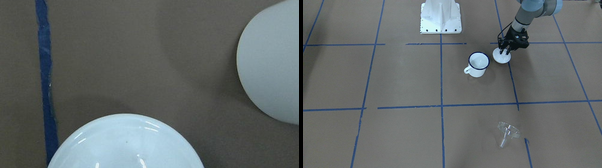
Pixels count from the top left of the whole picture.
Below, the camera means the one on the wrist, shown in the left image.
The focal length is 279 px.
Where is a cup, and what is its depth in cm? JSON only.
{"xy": [275, 65], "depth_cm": 17.9}
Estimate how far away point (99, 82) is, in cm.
21.7
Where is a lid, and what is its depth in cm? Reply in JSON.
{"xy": [125, 156], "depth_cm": 18.5}
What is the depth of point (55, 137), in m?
0.21
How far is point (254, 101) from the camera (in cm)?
22.1
